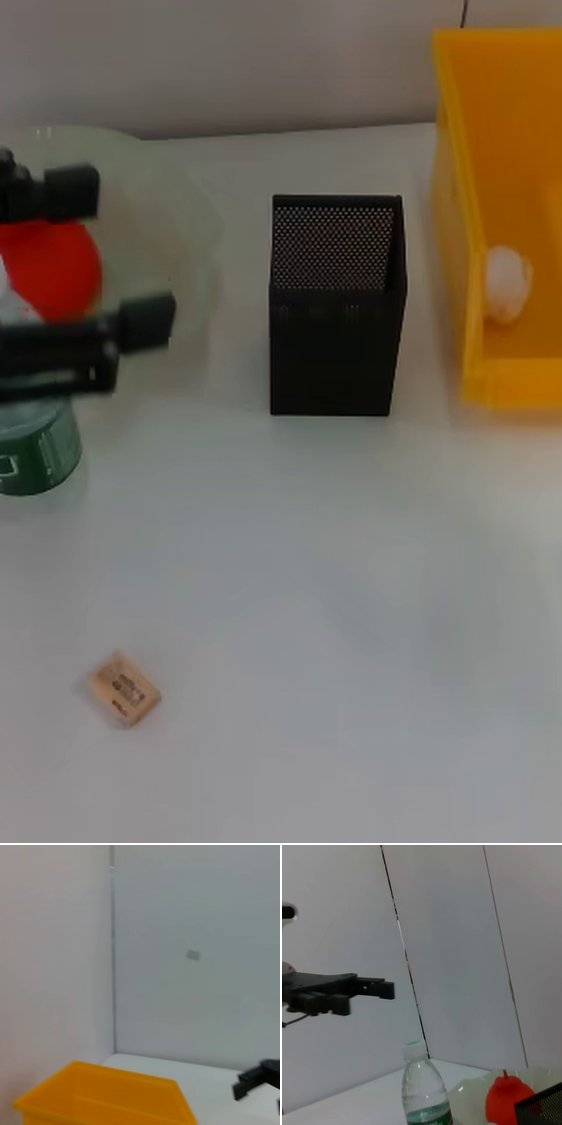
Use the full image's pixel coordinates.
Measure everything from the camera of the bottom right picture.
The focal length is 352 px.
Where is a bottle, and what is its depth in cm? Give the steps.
Location: (424, 1089)
Opposite edges: (402, 1089), (443, 1081)
Apparent size = √((443 − 402)² + (1089 − 1081)²) = 42 px
True size ≈ 5.4 cm
Depth = focal length × true size / apparent size = 352 × 5.4 / 42 = 45.3 cm
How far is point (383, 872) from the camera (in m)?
0.993
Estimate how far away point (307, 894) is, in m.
0.887
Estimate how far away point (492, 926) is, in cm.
70.3
